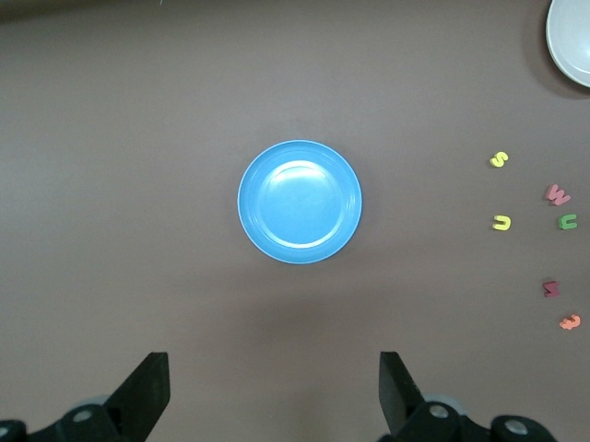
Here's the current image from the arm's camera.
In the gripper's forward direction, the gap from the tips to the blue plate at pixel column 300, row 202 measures forty-three centimetres.
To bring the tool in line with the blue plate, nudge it right.
